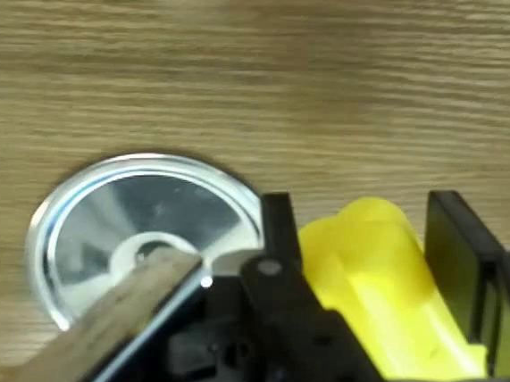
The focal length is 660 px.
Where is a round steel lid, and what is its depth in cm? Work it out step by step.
Pixel: (148, 201)
Edges: (27, 268), (238, 180)
Span in the image = sqrt((238 - 27)^2 + (268 - 180)^2) = 229 px
Actual span: about 9.3 cm
Depth = focal length * actual span / span in the image = 660 * 9.3 / 229 = 26.8 cm
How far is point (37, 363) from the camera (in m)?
0.10
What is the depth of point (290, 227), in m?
0.15
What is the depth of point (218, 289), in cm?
12.6
